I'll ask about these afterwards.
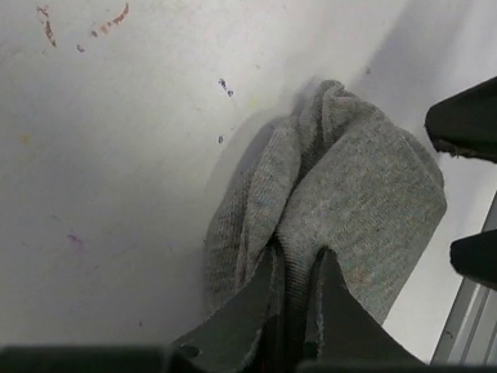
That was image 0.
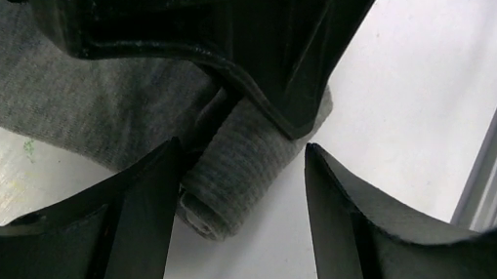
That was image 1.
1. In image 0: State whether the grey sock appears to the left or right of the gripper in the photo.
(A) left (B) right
(B) right
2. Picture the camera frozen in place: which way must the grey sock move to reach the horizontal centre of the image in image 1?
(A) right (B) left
(A) right
